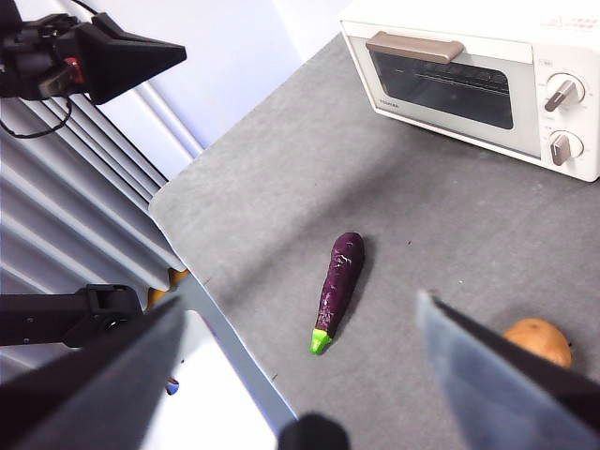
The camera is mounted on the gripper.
Q: how far is the eggplant @ (347, 262) in front of gripper along the direction its pointing
(in centimeters)
A: ~38.0 cm
Q: Left of the end effector or right of it, where's the eggplant @ (347, 262)?
A: right
